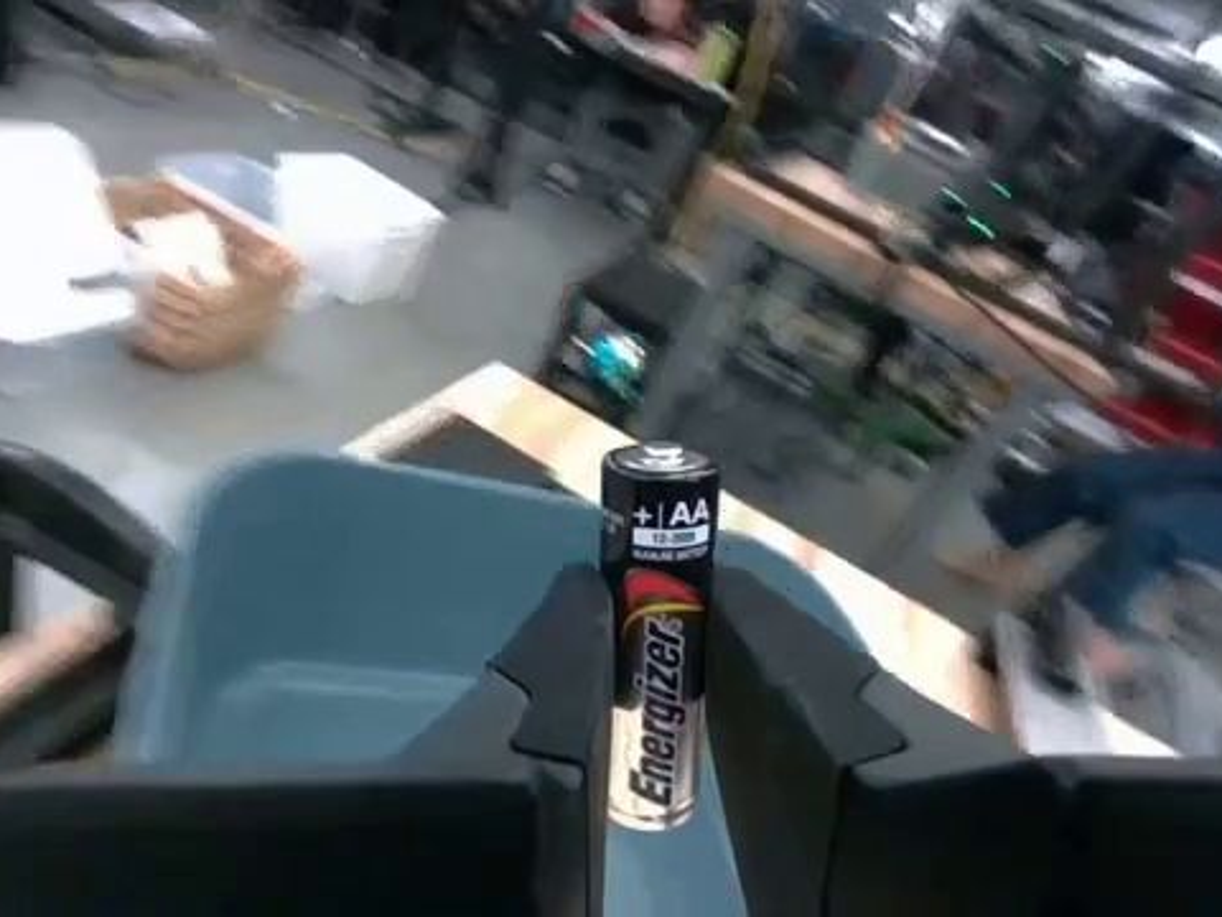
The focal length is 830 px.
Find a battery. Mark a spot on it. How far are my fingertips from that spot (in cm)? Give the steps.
Where the fingertips would meet: at (647, 610), depth ~ 11.0 cm
Battery: at (660, 480), depth ~ 9.2 cm
Ahead = object depth - fingertip depth = 9.2 - 11.0 = -1.8 cm
Right of the fingertips ~ 0.0 cm
Down from the fingertips ~ -1.7 cm
Distance = sqrt(ahead**2 + right**2 + down**2) = sqrt((-1.8)**2 + 0.0**2 + (-1.7)**2) = 2.5 cm
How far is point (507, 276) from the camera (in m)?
2.968
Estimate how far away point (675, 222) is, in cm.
359.4
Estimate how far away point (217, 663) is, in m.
0.235
